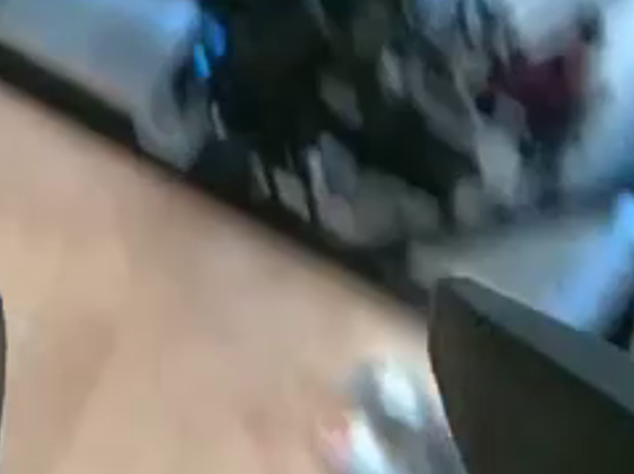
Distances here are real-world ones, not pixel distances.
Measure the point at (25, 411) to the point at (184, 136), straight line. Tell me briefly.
Roughly 0.431 m.
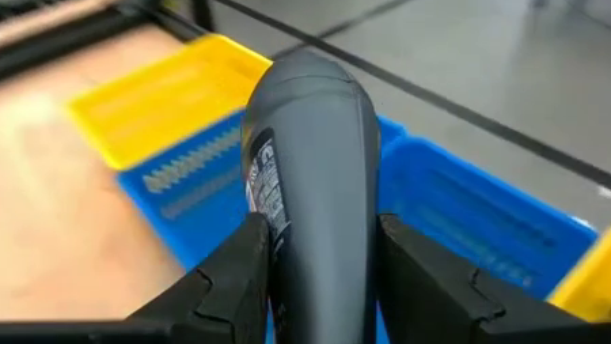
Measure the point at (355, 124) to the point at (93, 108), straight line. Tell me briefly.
Roughly 0.305 m.
